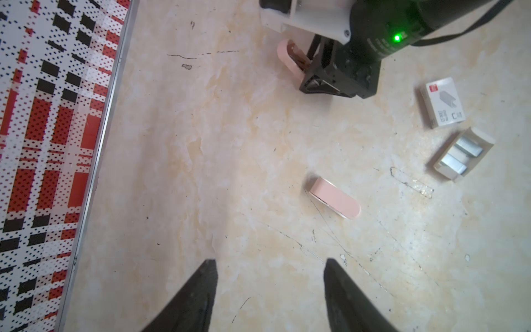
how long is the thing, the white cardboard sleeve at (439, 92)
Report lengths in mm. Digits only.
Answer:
54
